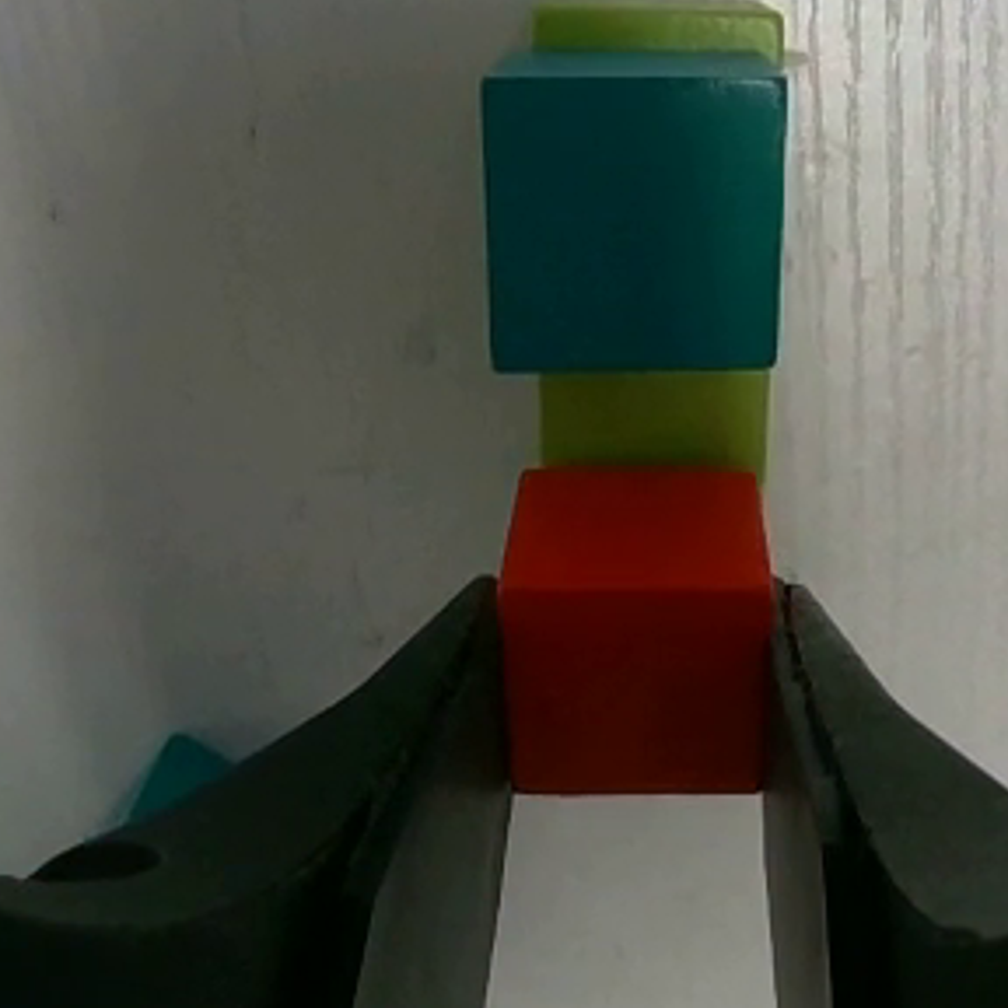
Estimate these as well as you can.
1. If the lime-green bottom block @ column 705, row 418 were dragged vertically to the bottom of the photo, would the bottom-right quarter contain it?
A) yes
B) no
A
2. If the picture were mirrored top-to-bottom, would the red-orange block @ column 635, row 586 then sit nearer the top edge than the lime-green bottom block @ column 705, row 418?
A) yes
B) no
A
